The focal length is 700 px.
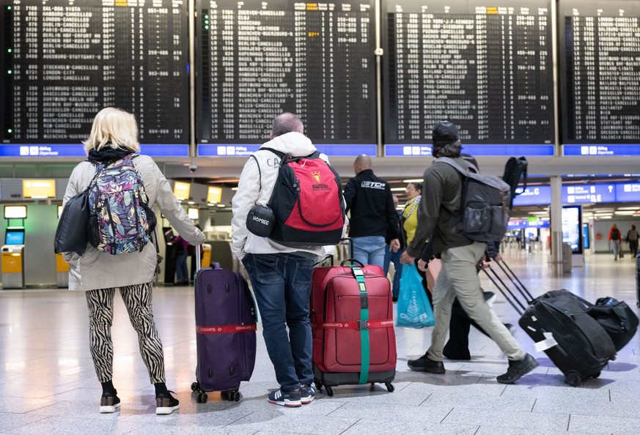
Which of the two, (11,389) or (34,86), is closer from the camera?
(11,389)

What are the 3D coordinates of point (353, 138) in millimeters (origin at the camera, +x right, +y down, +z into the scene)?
(481, -1123, 10008)

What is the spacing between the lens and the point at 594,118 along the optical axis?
10.4 metres

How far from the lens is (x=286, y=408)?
3320 millimetres

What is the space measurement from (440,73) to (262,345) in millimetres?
5968

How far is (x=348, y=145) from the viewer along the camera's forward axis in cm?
1001

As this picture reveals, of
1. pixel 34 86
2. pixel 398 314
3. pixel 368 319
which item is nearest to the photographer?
pixel 368 319

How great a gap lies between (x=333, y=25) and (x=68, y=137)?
3983 millimetres

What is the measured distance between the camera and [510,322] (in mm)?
6500

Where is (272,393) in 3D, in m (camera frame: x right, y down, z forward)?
(-0.23, 0.87, 3.46)

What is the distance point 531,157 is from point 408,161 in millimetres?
1813

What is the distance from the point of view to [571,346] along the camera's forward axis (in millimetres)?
3799

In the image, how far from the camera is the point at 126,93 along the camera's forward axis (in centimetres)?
970

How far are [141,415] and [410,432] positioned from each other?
1239 mm

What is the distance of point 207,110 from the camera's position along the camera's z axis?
9.85m

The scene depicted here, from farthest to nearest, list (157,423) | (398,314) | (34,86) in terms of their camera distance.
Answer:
(34,86) → (398,314) → (157,423)

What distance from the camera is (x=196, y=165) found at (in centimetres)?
1123

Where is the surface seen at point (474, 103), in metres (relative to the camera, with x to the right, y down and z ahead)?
(2.23, -1.64, 10.13)

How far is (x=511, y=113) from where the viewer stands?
1030 centimetres

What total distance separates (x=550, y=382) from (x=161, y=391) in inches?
83.5

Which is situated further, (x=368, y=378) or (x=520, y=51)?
(x=520, y=51)

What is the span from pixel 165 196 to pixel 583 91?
336 inches

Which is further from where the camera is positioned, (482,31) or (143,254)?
(482,31)
